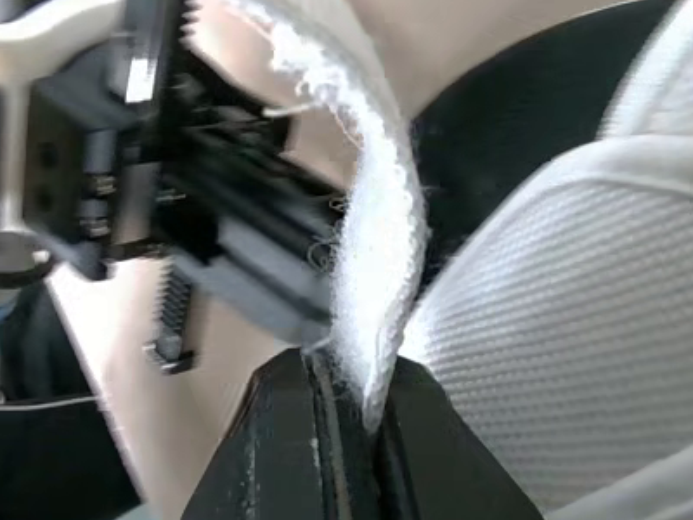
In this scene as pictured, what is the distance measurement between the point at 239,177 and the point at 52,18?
0.059m

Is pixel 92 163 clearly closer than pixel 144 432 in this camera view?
Yes

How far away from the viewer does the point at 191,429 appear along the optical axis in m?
0.250

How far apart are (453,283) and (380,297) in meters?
0.040

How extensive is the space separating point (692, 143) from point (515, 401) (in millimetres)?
43

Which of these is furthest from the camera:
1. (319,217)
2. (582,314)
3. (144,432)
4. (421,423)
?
(144,432)

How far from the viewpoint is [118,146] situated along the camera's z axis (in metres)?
0.138

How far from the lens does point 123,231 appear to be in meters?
0.147

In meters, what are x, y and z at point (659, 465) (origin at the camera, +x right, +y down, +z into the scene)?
(0.035, 0.023, 0.078)

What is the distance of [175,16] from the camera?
0.458ft

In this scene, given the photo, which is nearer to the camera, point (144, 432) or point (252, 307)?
point (252, 307)

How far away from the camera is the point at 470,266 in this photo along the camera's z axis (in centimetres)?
11.3

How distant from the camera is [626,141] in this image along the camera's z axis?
0.341ft

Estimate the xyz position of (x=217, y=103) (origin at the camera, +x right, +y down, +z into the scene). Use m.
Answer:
(-0.032, -0.038, 0.166)

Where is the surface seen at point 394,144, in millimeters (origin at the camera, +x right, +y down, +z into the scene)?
(5, -12, 71)

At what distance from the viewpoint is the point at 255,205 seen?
0.458 feet

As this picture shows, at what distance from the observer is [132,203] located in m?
0.146

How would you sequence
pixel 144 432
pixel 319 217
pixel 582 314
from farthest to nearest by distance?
pixel 144 432 > pixel 319 217 > pixel 582 314

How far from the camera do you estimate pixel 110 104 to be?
0.464 ft

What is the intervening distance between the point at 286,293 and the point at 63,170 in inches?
2.24

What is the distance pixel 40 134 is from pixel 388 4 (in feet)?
0.310

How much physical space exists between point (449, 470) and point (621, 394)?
0.114 feet

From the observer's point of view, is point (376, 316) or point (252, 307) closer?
point (376, 316)
